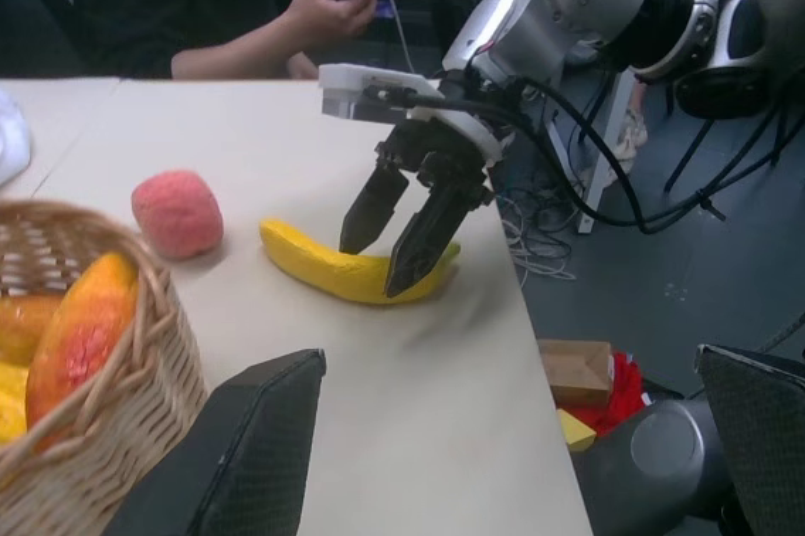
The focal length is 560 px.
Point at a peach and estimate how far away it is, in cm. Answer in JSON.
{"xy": [175, 206], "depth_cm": 38.2}
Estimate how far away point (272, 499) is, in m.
0.07
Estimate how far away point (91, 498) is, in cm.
19.9
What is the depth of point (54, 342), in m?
0.22
